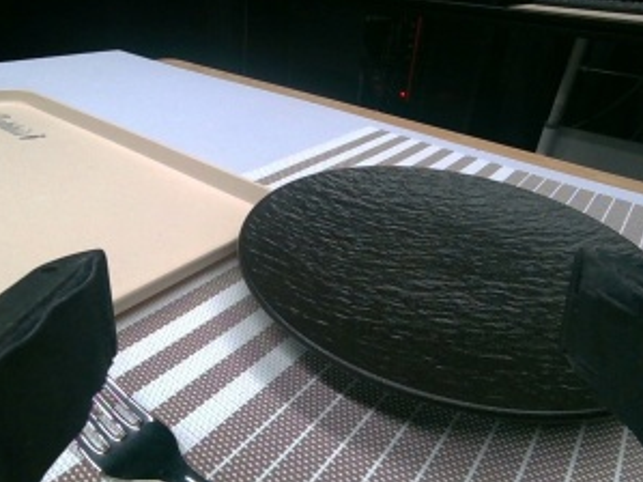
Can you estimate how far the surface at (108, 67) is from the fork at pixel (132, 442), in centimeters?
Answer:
60.3
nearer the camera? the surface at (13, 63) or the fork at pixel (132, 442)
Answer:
fork at pixel (132, 442)
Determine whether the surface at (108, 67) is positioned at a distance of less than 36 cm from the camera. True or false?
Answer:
False.
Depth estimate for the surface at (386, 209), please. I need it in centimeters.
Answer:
29.3
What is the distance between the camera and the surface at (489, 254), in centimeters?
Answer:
26.2
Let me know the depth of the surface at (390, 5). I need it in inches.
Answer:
48.2
